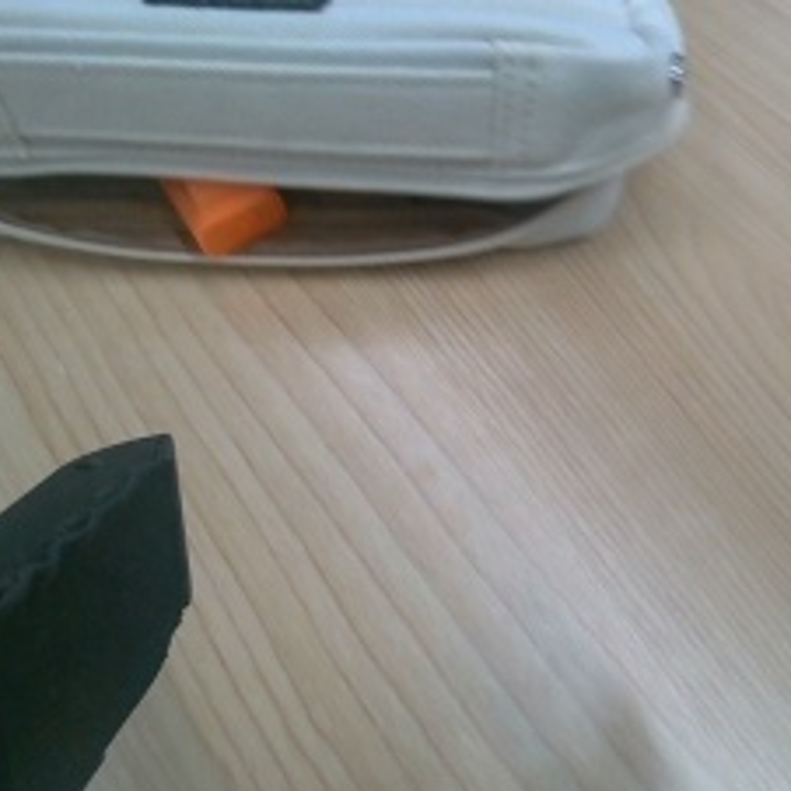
i wonder if the orange highlighter is wider than 0.031 m
Format: JSON Answer: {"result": false}
the depth at the orange highlighter, in metres? Roughly is fine. Format: JSON Answer: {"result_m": 0.19}
